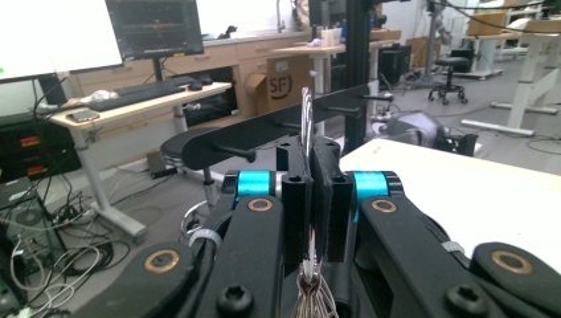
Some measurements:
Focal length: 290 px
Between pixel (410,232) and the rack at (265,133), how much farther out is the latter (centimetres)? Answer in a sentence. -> It's 17.2 cm farther away.
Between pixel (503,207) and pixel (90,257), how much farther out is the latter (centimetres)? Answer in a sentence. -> It's 91.1 cm farther away.
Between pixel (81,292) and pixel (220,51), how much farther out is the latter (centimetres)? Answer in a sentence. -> It's 139.2 cm farther away.
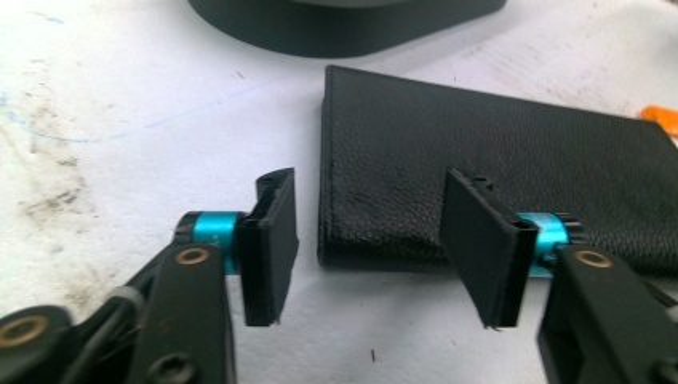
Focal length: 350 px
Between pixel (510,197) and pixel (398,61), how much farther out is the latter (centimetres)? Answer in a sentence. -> It's 8.5 cm farther away.
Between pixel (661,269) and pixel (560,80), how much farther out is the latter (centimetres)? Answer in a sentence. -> It's 11.5 cm farther away.
